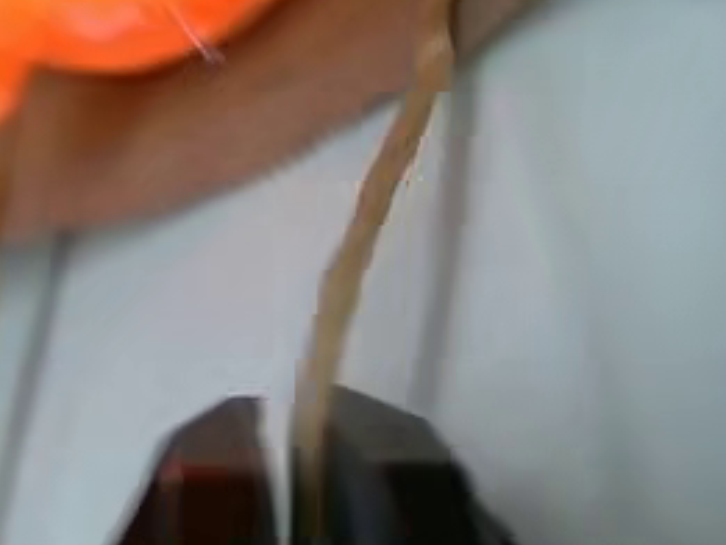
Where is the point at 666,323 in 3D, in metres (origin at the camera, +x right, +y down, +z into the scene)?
(0.031, 0.006, 0.120)

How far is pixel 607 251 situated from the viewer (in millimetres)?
127

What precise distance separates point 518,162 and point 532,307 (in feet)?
0.062

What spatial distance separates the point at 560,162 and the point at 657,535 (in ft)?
0.147

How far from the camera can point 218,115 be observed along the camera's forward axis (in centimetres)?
14.9

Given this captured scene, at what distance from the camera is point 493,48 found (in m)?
0.146

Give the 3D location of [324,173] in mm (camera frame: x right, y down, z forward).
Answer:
(-5, -13, 143)

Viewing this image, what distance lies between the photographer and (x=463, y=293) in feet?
0.448

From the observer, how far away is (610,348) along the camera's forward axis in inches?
4.83

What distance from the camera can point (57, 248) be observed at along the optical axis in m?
0.175

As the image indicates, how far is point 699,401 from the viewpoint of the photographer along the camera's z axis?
0.378 ft

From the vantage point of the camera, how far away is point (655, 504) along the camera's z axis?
11.4 centimetres

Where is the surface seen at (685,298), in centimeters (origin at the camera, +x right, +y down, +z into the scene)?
(3.3, 0.3, 12.0)

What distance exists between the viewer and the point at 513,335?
0.428 feet
